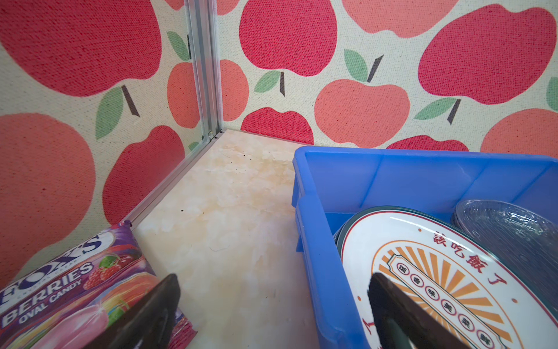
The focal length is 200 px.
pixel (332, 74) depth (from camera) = 39.1 cm
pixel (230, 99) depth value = 46.3 cm
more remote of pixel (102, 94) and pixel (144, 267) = pixel (102, 94)
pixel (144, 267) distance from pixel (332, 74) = 41.1 cm
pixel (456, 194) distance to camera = 27.9 cm
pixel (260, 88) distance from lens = 43.5 cm
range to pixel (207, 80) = 42.2 cm
